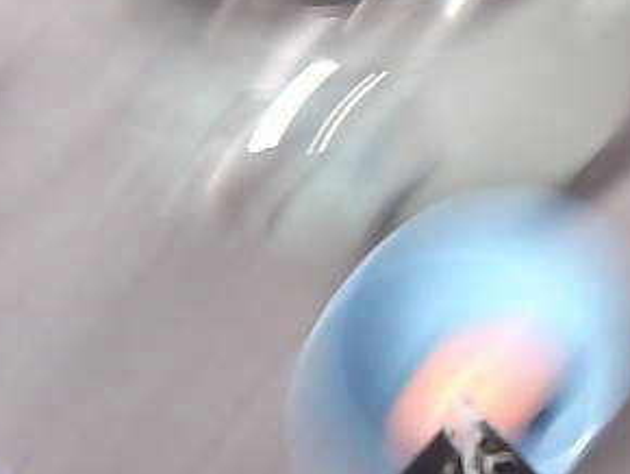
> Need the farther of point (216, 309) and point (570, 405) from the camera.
point (216, 309)
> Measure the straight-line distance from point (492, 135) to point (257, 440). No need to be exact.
7 inches
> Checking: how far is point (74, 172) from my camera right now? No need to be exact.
22 inches
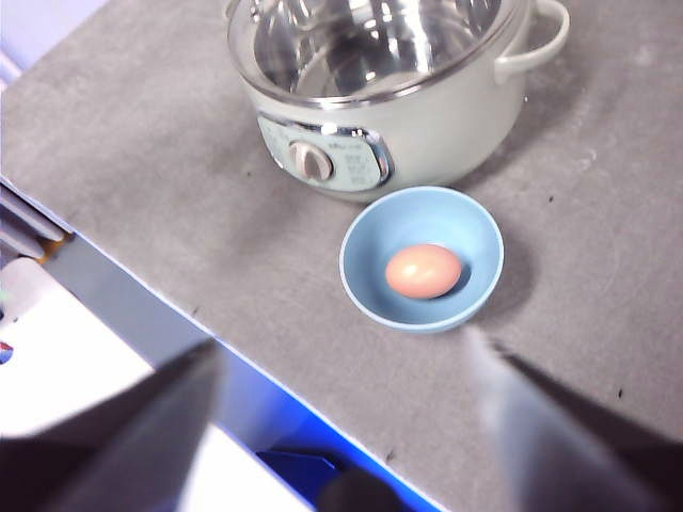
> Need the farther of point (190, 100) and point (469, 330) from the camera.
point (190, 100)
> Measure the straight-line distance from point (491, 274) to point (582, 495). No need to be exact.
11 inches
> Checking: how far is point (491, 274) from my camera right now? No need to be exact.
14 inches
